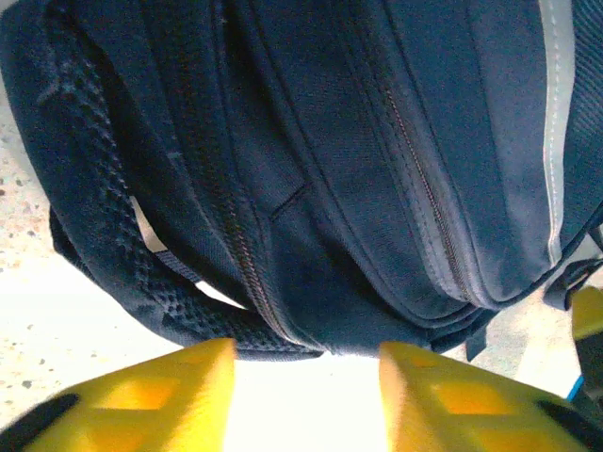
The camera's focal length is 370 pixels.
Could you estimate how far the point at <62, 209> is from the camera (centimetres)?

about 9.0 cm

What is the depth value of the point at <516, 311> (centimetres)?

about 37.6 cm

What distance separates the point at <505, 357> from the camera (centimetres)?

about 40.5 cm

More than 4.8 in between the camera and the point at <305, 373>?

yes

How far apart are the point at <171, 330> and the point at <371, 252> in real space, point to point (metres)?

about 0.074 m

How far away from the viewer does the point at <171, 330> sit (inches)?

about 4.3 in

